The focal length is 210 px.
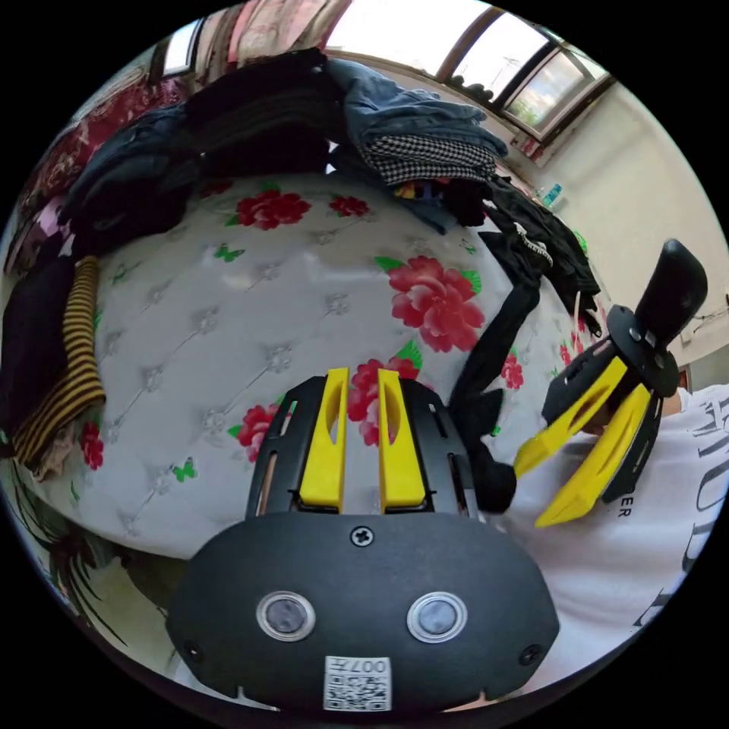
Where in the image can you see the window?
[456, 46]

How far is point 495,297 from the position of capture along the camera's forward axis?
1.223 feet

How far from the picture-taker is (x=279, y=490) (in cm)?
6.1

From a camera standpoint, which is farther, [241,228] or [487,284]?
[487,284]

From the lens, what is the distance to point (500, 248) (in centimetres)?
43.0

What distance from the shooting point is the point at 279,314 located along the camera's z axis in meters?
0.252

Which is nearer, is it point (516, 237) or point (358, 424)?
point (358, 424)

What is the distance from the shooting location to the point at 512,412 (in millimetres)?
310

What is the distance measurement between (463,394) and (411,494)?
9.97 inches

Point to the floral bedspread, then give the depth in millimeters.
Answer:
(250,304), 245 millimeters

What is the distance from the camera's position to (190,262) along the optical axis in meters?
0.232

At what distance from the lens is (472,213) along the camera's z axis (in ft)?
1.209

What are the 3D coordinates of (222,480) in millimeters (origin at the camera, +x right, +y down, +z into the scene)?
(-164, 124, 190)

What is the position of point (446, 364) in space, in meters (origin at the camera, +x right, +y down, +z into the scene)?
(0.115, -0.009, 0.297)

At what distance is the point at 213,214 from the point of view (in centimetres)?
26.0

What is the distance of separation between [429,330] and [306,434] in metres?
0.265

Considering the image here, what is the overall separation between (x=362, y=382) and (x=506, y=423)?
0.820ft

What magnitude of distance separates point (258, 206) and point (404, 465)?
44.4 centimetres

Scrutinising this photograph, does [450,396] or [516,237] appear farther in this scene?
[516,237]

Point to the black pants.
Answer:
[486, 371]
